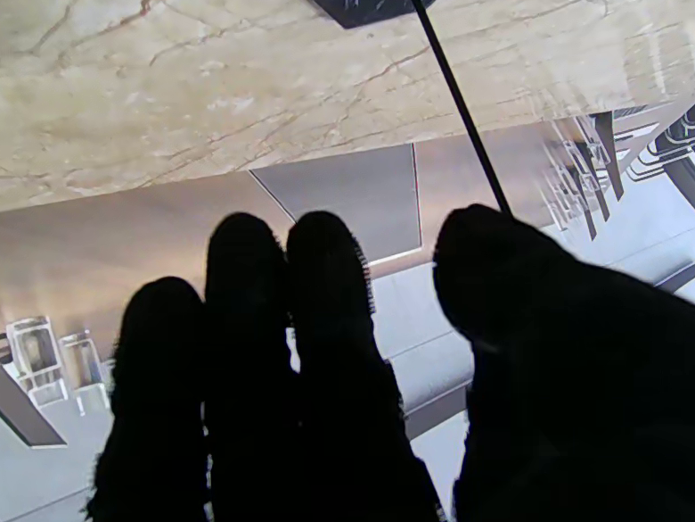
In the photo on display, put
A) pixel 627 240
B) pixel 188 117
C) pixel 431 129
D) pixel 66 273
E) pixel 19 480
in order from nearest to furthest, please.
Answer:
1. pixel 188 117
2. pixel 19 480
3. pixel 66 273
4. pixel 431 129
5. pixel 627 240

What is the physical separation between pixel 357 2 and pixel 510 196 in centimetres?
45.6

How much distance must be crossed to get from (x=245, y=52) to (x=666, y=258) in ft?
2.93

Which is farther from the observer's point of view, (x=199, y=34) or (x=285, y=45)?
(x=285, y=45)

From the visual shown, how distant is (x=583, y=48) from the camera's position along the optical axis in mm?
436

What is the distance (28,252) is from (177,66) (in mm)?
243

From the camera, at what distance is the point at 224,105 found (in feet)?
1.07

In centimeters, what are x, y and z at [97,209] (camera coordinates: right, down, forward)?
(-20.7, -4.3, 41.2)

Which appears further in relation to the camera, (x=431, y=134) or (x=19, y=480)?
(x=431, y=134)

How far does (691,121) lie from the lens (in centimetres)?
96.2

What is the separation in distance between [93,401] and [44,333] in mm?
68

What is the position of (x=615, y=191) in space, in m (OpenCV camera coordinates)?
(0.481, -0.125, 0.851)

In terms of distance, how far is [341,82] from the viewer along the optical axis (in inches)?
13.71

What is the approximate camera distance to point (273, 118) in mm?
368

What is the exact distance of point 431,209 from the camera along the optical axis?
583 mm

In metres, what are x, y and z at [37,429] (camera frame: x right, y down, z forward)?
(-0.237, 0.129, 0.381)

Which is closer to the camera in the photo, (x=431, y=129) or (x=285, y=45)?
(x=285, y=45)

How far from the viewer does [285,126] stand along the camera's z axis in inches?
15.15

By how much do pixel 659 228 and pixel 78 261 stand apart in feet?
3.12

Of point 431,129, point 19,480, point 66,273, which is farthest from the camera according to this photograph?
point 431,129

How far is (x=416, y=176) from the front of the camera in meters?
0.58

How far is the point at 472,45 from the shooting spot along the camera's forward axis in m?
0.36

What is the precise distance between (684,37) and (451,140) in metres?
0.27
